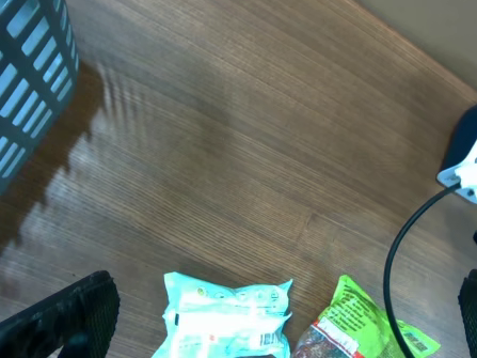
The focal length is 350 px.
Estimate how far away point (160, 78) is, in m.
0.365
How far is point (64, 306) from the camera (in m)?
0.074
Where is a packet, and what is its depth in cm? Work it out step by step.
Location: (224, 321)
Edge pixels: (165, 315), (287, 318)
Apparent size = √((287 - 165)² + (318 - 315)²) = 122 px
True size ≈ 11.3 cm
Distance from the camera = focal length · true size / apparent size = 350 · 11.3 / 122 = 32.4 cm
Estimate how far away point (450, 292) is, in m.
0.433
